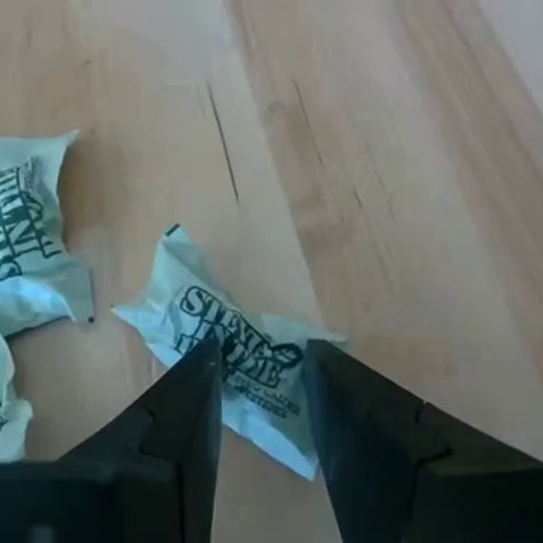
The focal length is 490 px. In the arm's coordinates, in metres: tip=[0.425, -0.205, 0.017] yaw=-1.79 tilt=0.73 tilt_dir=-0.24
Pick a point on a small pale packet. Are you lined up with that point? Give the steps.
Small pale packet: at (183, 309)
Going straight down, the gripper lands at: (265, 360)
Offset right in the image ≈ -0.018 m
Offset up in the image ≈ 0.009 m
Image right, in the arm's axes = (cos(yaw), sin(yaw)) = (cos(-1.79), sin(-1.79)) = (-0.217, -0.976)
Image up, in the arm's axes = (-sin(yaw), cos(yaw)) = (0.976, -0.217)
Move = offset right * image right + offset up * image up = -0.018 * (-0.217, -0.976) + 0.009 * (0.976, -0.217) = (0.013, 0.016) m
Target = tip + move = (0.425, -0.205) + (0.013, 0.016) = (0.438, -0.189) m
Distance to move = sqrt(0.013^2 + 0.016^2) = 0.021 m
Lined up (within 0.02 m)? 0.021 >= 0.02, so no
